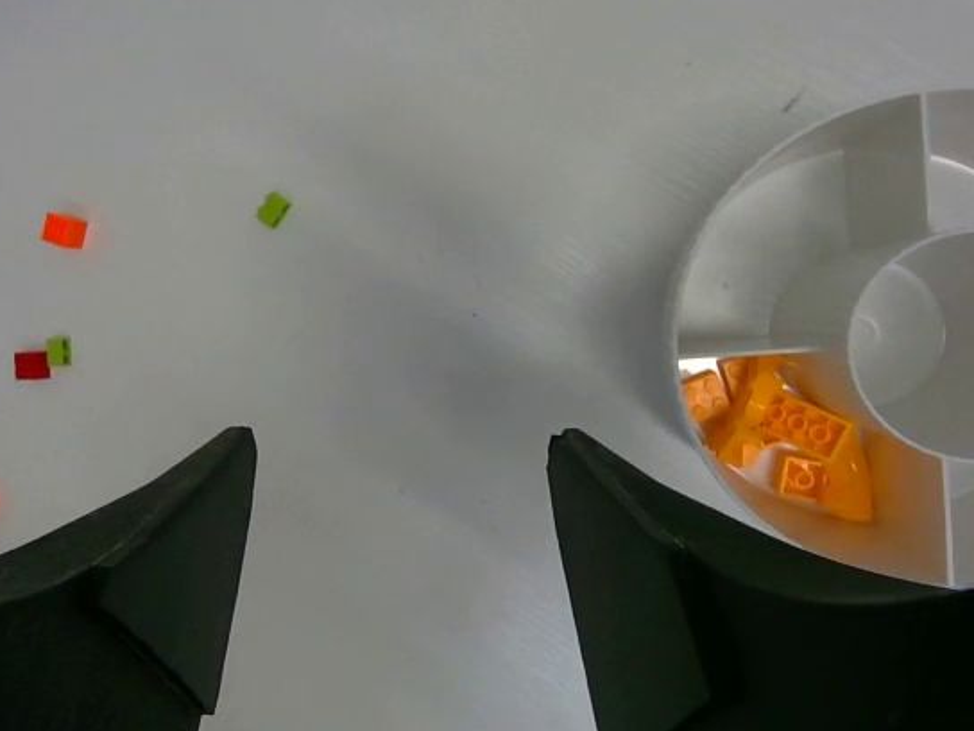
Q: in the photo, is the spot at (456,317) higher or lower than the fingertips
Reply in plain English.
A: In the photo, the spot at (456,317) appears higher than the fingertips.
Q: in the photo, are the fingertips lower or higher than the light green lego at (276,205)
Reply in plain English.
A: The fingertips are lower in the photo.
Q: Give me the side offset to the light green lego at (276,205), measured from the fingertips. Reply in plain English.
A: From here, 6.5 centimetres left.
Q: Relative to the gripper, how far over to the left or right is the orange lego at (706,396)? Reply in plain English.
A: About 11.5 centimetres right, I think.
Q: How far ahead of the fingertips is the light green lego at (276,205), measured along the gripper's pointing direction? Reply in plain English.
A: Approx. 20.5 centimetres.
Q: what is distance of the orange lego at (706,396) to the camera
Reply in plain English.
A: About 26.7 centimetres.
